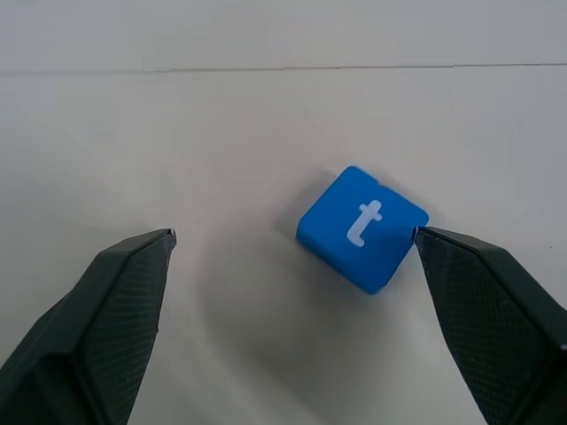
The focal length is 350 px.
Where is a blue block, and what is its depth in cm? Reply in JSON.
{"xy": [359, 226], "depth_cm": 11.2}
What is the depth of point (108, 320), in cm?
6.3
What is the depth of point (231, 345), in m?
0.105
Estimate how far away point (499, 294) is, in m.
0.065
